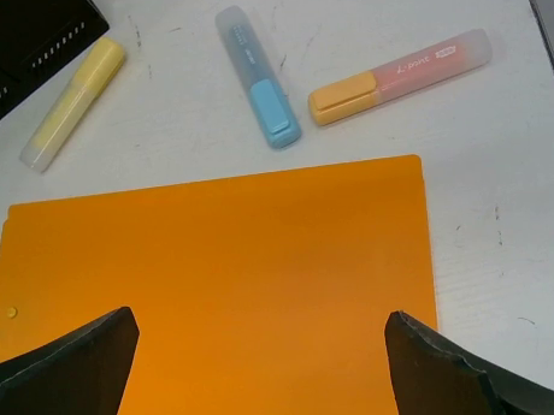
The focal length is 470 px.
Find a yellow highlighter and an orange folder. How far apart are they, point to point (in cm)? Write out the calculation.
Yellow highlighter: pixel (104, 59), depth ≈ 35.6 cm
Orange folder: pixel (261, 282), depth ≈ 30.3 cm
Gap in the image plane ≈ 20.8 cm
Depth gap = 35.6 − 30.3 = 5.3 cm
Total distance = √(gap in the image plane² + depth gap²) = √(20.8² + 5.3²) = 21.5 cm
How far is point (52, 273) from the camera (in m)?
0.343
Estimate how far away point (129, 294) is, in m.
0.324
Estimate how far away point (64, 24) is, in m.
0.359
